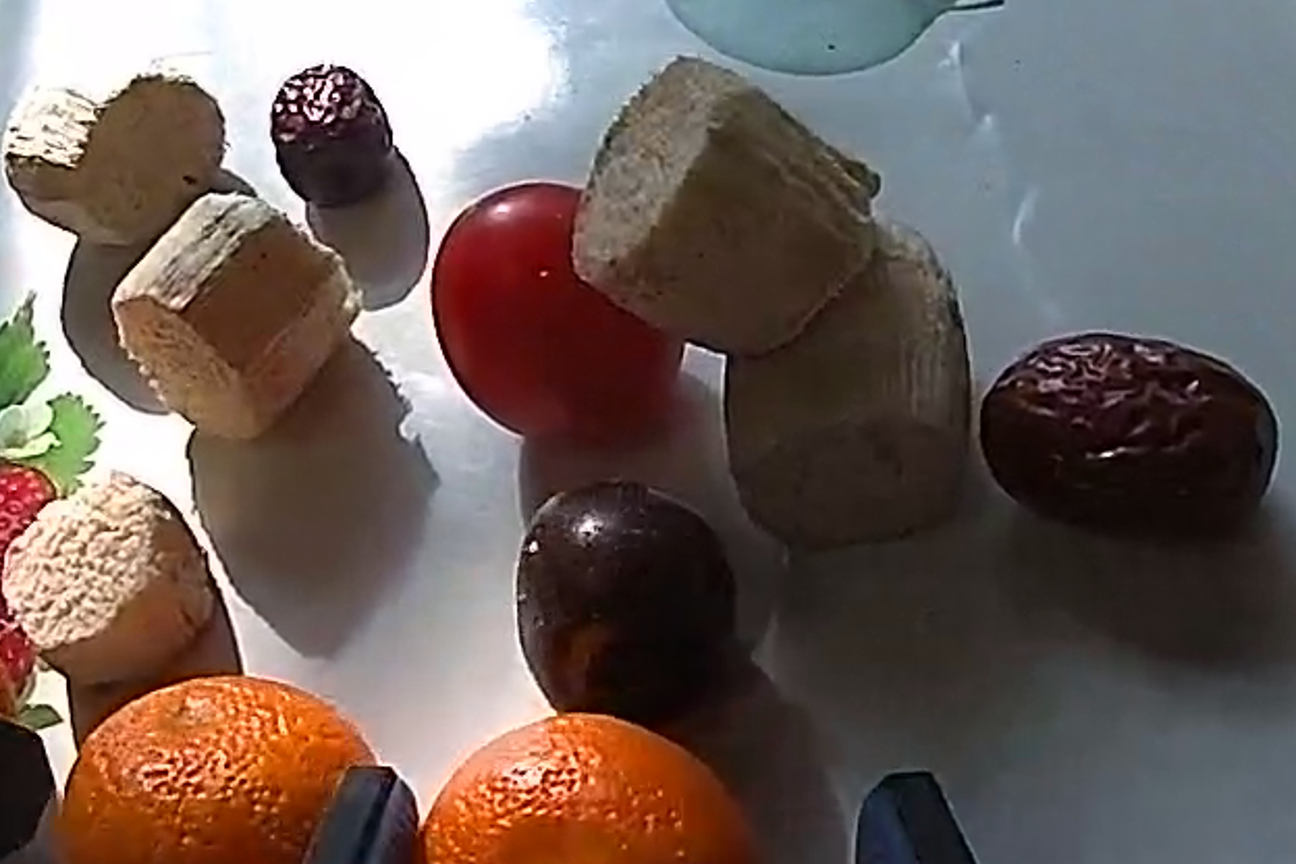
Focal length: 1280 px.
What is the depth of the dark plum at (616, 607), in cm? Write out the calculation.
Physical size ≈ 2.3 cm
Edge pixels: (516, 607), (736, 607)
Size in pixels = 736 - 516 = 220 px
Depth = focal length · physical size / size in pixels = 1280 · 2.3 / 220 = 13.4 cm
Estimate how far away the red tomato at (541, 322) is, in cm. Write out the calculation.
Physical size ≈ 3.5 cm
Edge pixels: (465, 206), (624, 449)
Size in pixels = √((624 - 465)² + (449 - 206)²) = 290 px
Depth = focal length · physical size / size in pixels = 1280 · 3.5 / 290 = 15.4 cm
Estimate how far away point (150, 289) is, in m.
0.158
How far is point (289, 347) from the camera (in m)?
0.164
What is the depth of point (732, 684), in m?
0.139
